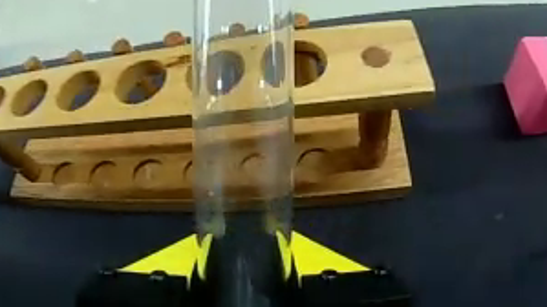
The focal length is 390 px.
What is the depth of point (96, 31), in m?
1.72
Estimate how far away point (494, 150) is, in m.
0.18
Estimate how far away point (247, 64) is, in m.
0.08
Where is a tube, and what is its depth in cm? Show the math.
Position in the image: (240, 77)
Edges: (194, 121), (291, 121)
Apparent span = 291 − 194 = 97 px
Physical span ≈ 2.2 cm
Depth = focal length × physical span ÷ apparent span = 390 × 2.2 ÷ 97 = 8.8 cm
